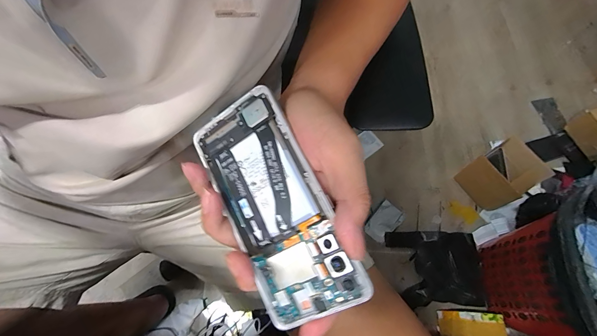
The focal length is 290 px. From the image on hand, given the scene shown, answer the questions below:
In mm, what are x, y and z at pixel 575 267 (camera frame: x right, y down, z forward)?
(472, 169, 486)

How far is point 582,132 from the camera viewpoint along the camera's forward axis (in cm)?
93.8

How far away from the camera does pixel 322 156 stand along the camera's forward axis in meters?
0.18

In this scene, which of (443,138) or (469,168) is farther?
(443,138)

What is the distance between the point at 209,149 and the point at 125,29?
9.0 cm

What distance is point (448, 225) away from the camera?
0.88 metres

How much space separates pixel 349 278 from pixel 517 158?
90.4cm

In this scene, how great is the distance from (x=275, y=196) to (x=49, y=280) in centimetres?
38.4

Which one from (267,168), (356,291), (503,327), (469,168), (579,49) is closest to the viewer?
(356,291)

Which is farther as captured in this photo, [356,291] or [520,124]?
[520,124]

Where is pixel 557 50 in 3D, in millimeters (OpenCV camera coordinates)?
(1059, -481, 1169)

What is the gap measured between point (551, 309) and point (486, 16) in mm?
1204

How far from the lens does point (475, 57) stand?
116.4cm

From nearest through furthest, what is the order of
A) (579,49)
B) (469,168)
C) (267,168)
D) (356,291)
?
(356,291), (267,168), (469,168), (579,49)

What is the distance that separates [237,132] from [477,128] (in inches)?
41.81

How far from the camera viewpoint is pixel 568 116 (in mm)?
1015

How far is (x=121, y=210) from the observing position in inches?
12.92

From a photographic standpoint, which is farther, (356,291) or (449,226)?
(449,226)

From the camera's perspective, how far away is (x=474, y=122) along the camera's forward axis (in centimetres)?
103.3

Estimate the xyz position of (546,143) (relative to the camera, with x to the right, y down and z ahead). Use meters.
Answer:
(0.826, -0.080, 0.950)

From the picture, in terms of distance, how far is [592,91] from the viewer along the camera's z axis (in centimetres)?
104.9

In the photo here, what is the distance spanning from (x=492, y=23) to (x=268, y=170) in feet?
4.89

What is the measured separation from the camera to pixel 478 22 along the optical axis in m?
1.22
